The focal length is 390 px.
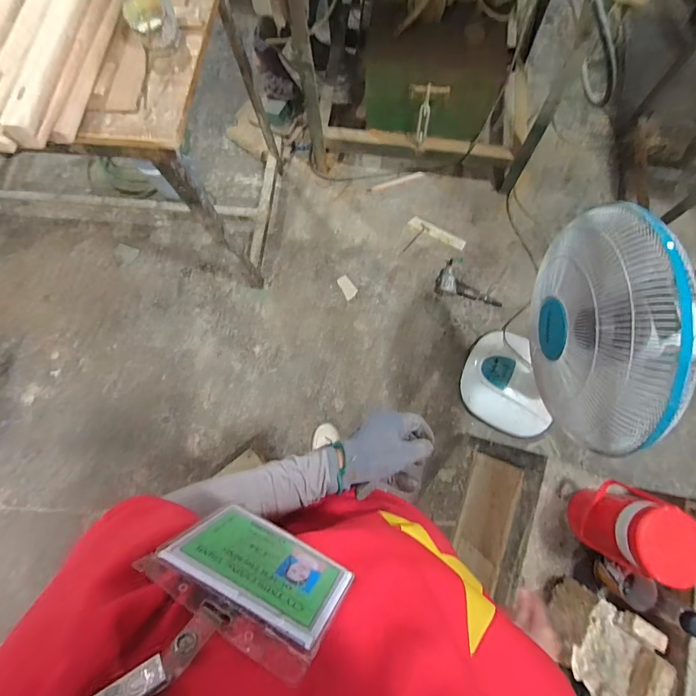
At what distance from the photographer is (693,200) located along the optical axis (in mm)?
1118

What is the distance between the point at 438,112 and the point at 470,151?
0.195 meters

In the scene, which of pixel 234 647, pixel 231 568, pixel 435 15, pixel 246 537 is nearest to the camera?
pixel 234 647

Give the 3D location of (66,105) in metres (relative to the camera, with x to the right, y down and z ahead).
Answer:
(-0.525, -0.458, 0.732)

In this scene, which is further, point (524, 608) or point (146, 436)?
point (146, 436)

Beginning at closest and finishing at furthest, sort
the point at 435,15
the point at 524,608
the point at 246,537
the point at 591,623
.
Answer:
the point at 246,537
the point at 524,608
the point at 591,623
the point at 435,15

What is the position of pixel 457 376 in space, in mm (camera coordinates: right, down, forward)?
(405, 100, 1400)

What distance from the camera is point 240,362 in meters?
1.487

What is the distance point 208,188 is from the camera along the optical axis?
1673 millimetres

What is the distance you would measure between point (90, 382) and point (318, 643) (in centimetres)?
160.6

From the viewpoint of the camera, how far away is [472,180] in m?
1.537

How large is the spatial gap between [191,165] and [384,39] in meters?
0.950

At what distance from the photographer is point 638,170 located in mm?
1552

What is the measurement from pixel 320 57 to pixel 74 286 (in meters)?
1.448

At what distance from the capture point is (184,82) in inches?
30.99

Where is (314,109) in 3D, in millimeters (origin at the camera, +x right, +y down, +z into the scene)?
(-116, -857, 1346)

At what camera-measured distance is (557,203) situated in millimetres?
1553

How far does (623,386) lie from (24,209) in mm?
2251

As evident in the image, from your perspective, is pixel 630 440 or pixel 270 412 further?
pixel 270 412

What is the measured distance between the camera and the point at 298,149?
171.2 centimetres

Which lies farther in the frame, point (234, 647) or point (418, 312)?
point (418, 312)

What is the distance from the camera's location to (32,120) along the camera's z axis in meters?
0.668

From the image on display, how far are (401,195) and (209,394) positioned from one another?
1.101 m
